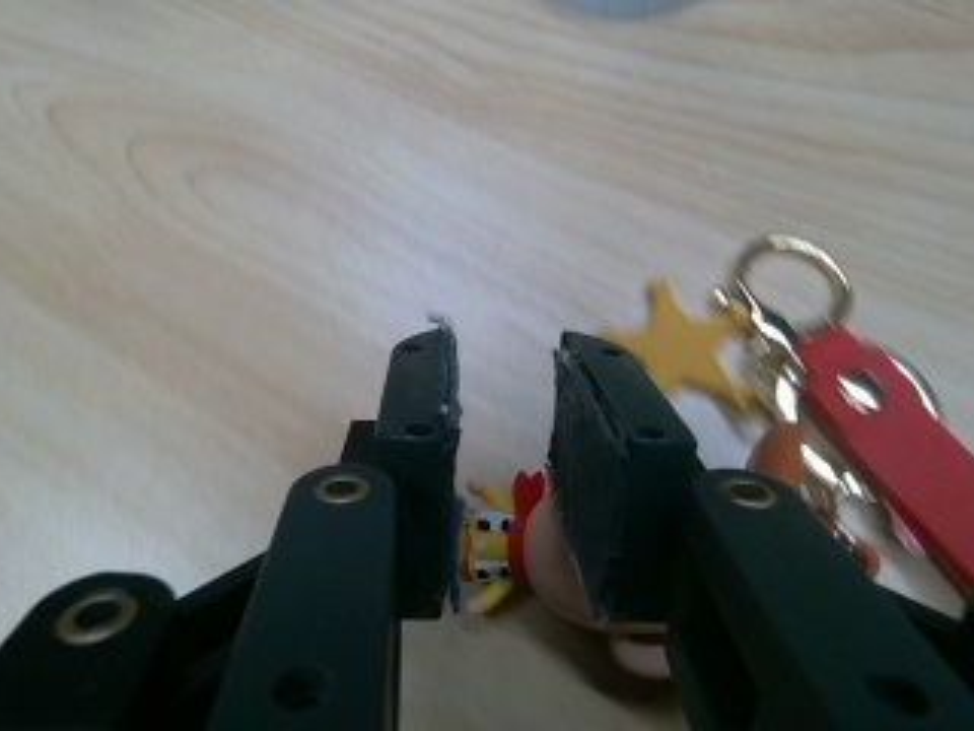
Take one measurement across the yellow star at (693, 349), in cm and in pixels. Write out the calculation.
Real span ~ 2.7 cm
Opposite edges: (649, 310), (753, 404)
Span in the image = sqrt((753 - 649)**2 + (404 - 310)**2) = 140 px
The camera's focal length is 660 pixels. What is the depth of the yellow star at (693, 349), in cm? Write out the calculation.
Depth = focal length * real span / span in the image = 660 * 2.7 / 140 = 12.7 cm
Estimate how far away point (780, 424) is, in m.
0.125
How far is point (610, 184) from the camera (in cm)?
15.2
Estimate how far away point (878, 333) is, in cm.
13.2
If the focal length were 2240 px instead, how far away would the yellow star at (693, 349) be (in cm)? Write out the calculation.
Depth = focal length * real span / span in the image = 2240 * 2.7 / 140 = 43.2 cm
